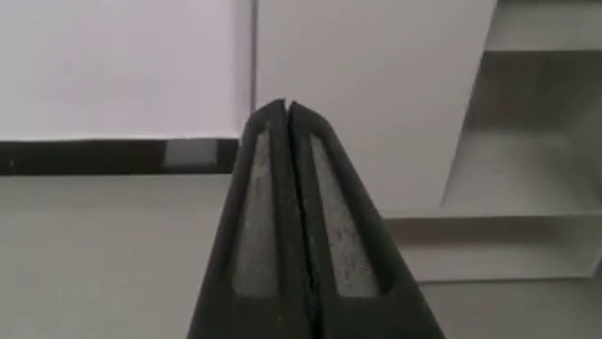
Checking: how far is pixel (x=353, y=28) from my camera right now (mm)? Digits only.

487

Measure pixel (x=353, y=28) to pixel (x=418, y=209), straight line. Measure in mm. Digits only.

236

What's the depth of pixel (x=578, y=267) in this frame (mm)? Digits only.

752

